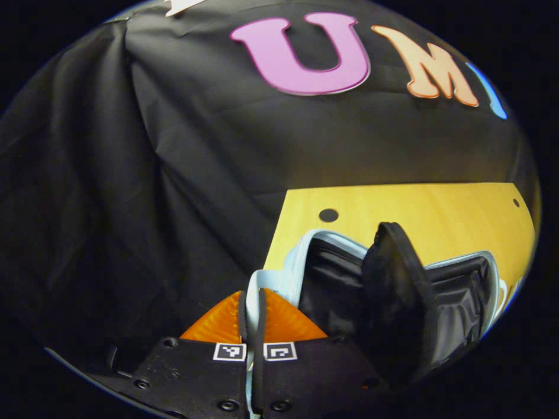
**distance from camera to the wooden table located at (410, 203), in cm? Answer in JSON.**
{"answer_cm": 49.6}

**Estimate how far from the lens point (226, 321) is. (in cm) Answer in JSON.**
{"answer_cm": 8.5}

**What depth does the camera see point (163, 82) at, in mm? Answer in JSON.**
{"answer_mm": 352}

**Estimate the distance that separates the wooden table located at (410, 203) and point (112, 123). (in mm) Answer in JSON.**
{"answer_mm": 979}

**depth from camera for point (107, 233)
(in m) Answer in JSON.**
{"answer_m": 0.431}

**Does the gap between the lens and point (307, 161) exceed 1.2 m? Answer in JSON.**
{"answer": false}

